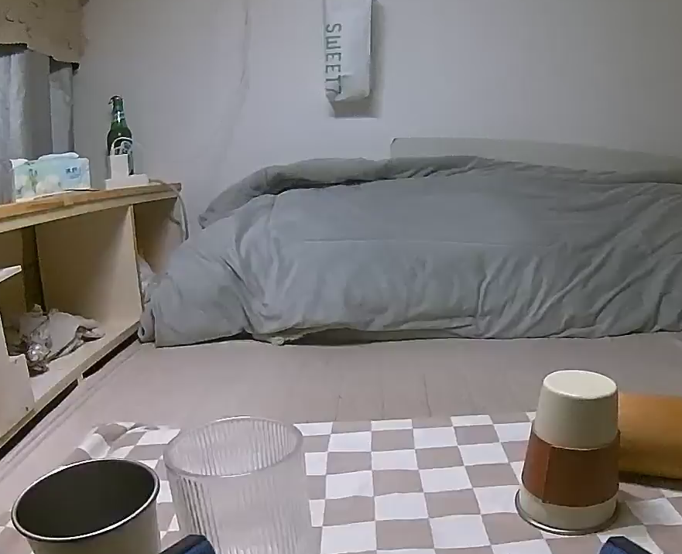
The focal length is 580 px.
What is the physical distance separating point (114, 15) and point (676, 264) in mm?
1569

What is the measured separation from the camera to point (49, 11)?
1.241m

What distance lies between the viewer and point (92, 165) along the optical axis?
58.55 inches

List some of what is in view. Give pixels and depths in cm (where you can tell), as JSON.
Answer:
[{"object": "grey duvet", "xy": [516, 251], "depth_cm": 114.8}, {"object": "dark-lined cup", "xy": [91, 523]}, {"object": "ribbed stemmed glass", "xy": [246, 523]}, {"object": "orange-brown cup", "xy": [676, 435], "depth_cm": 38.9}, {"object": "brown sleeve", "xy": [571, 459], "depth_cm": 35.4}]

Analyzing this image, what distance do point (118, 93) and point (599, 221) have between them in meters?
1.273

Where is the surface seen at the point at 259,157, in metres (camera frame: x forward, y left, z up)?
(1.480, 0.212, 0.316)

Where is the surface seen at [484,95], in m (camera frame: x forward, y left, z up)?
(1.436, -0.358, 0.488)

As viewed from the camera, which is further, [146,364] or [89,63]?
[89,63]

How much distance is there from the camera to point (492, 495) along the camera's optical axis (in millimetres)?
414

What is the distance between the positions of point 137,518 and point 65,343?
808 millimetres

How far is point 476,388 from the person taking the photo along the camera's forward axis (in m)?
0.855

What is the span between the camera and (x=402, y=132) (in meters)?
1.462

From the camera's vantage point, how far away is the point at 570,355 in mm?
971

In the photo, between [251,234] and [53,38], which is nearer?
[251,234]

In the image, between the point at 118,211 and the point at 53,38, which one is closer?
the point at 118,211

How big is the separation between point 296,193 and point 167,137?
43.9 centimetres

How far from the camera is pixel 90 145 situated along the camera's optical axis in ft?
4.851

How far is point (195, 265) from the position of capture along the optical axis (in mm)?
1121
